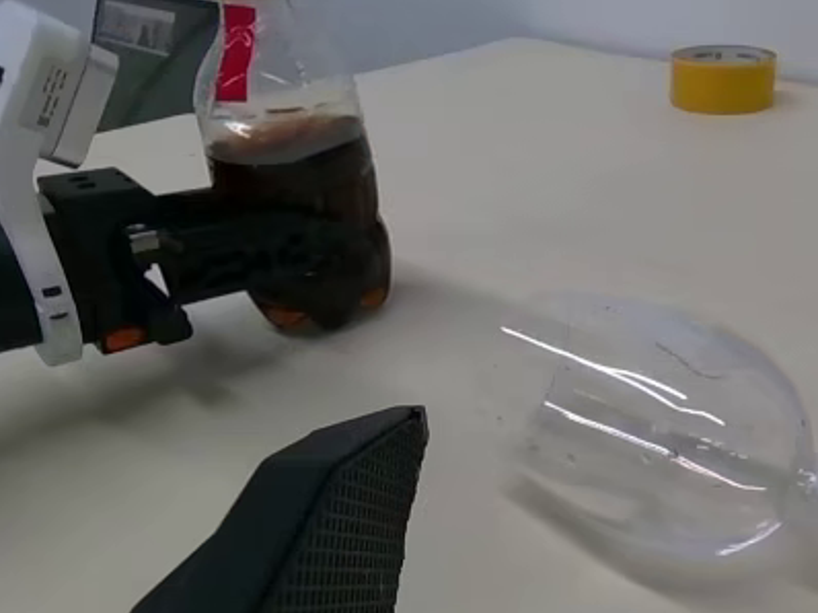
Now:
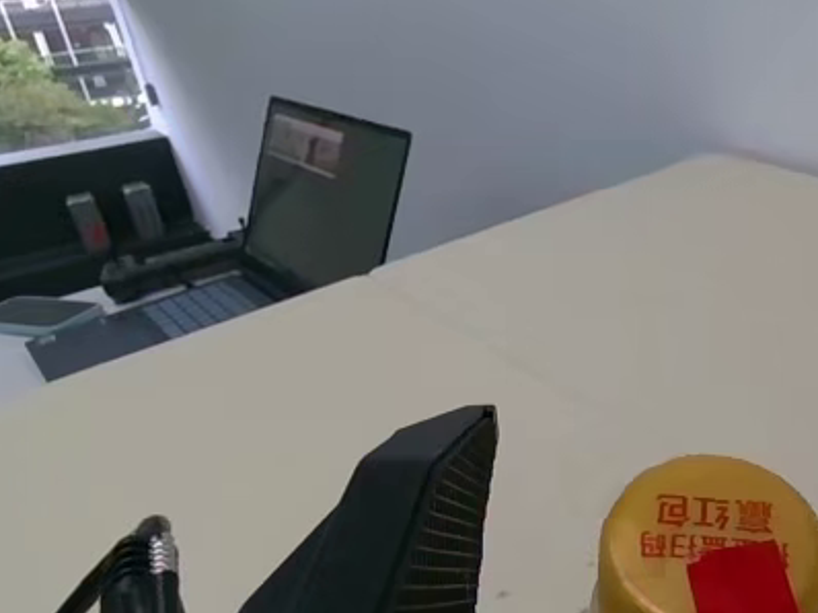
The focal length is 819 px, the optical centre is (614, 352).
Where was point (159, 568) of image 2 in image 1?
moved
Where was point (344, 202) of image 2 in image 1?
[175, 81]
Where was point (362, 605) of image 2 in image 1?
on the gripper
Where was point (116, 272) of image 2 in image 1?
out of view
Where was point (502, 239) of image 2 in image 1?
hidden
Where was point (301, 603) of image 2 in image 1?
on the gripper
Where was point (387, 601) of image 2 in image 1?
on the gripper
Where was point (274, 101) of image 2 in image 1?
out of view
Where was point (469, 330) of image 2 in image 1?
hidden
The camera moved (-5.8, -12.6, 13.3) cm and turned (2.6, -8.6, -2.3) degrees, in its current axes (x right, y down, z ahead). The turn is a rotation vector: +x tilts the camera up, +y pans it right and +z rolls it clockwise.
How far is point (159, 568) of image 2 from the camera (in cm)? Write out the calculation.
In image 1: it moved, so can't triangulate
Estimated depth ≈ 14.3 cm
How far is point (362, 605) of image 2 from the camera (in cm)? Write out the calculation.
In image 1: it moves with the camera, so can't triangulate
Estimated depth ≈ 6.3 cm
